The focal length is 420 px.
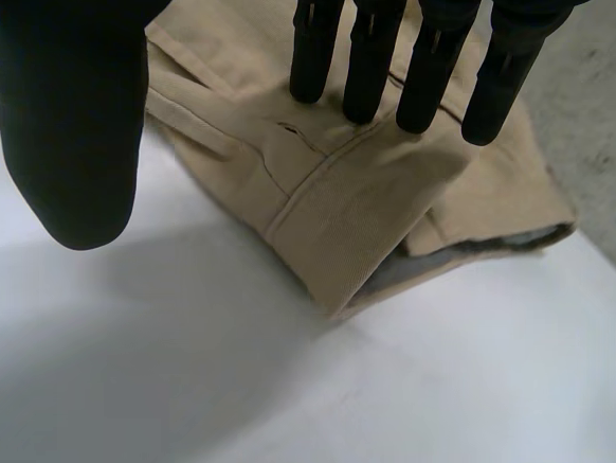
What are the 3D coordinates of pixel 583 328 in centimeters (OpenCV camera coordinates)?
(23.8, 8.4, 35.8)

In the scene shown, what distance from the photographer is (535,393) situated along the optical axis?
286mm

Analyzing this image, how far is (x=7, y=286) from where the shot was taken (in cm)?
16.5

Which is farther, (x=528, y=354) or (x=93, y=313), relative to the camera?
(x=528, y=354)

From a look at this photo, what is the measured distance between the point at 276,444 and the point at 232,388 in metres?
0.03

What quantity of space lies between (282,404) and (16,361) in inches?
4.30

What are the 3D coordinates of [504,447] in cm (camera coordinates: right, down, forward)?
(11.6, 12.8, 24.8)

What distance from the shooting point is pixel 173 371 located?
0.18 m

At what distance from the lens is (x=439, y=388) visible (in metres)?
0.25

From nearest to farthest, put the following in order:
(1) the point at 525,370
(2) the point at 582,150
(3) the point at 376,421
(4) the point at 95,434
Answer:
1. (4) the point at 95,434
2. (3) the point at 376,421
3. (1) the point at 525,370
4. (2) the point at 582,150

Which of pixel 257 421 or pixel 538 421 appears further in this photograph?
pixel 538 421

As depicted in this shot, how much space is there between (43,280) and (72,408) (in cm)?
5.4

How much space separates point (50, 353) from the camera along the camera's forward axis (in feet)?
0.53

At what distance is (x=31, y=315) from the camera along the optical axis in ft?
0.54

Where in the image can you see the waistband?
(331,209)

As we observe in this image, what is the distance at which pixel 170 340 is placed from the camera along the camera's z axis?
0.604 ft

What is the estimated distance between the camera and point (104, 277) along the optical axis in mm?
184

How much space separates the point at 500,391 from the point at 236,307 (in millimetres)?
184
